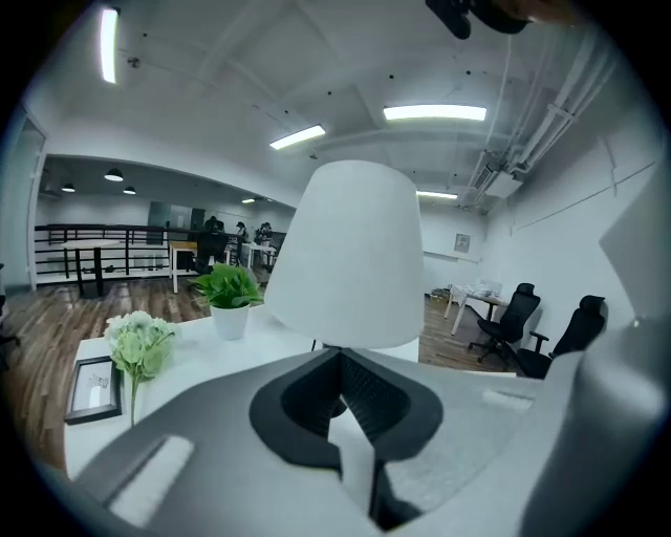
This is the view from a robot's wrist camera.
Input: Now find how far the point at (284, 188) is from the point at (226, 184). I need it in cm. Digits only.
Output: 174
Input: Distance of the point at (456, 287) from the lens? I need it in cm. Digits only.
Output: 253
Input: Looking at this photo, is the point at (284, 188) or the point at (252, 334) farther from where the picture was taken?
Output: point at (284, 188)
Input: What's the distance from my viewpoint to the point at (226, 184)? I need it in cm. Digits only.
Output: 297
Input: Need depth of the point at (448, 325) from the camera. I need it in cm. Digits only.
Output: 255
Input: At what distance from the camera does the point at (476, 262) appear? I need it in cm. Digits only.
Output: 395
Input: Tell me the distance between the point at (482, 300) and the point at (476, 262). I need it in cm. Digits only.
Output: 296
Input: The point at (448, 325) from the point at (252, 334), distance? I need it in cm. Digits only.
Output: 330
